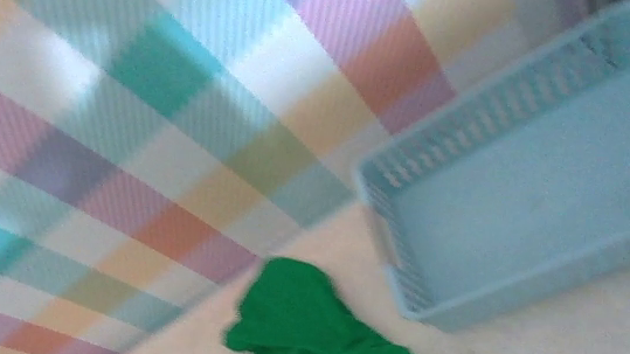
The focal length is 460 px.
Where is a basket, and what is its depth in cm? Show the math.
Pixel: (498, 202)
Edges: (487, 82), (565, 288)
Span in the image = sqrt((565 - 487)**2 + (288 - 82)**2) = 220 px
Real span ~ 21.6 cm
Distance from the camera = focal length * real span / span in the image = 460 * 21.6 / 220 = 45.2 cm
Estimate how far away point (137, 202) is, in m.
0.593
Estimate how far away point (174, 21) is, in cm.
43.0
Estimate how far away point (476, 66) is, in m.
0.529
